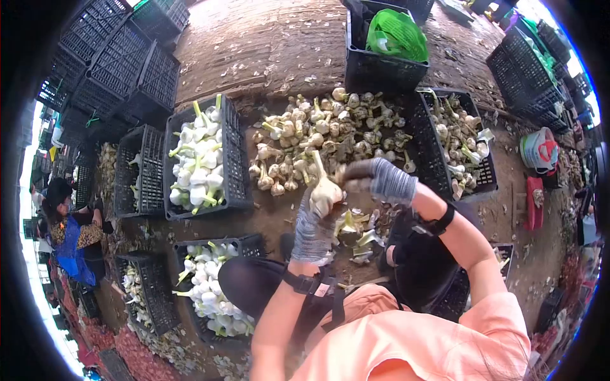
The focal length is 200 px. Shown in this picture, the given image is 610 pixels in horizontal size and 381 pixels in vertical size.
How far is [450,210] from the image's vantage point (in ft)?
0.874

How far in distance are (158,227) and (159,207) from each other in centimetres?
19.3

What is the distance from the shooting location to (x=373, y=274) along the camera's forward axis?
2.519 feet

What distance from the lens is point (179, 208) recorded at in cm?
63.9

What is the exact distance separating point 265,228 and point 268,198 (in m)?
0.132

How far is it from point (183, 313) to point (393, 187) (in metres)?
1.235

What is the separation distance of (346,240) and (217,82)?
38.38 inches

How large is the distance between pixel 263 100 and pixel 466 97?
98.0cm

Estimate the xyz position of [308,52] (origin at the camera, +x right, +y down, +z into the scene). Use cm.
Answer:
(-1.4, -70.1, 78.2)

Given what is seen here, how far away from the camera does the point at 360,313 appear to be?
0.414 m

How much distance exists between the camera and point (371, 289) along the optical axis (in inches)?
17.53

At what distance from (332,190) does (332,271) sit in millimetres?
567

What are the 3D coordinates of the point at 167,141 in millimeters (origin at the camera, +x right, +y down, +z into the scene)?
(-617, -224, 644)

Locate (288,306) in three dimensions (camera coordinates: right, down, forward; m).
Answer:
(-0.041, 0.203, 0.310)

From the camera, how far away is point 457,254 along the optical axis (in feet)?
0.929

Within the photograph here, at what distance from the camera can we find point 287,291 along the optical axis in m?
0.322

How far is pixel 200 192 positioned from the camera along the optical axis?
0.574 m

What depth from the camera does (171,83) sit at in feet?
2.619
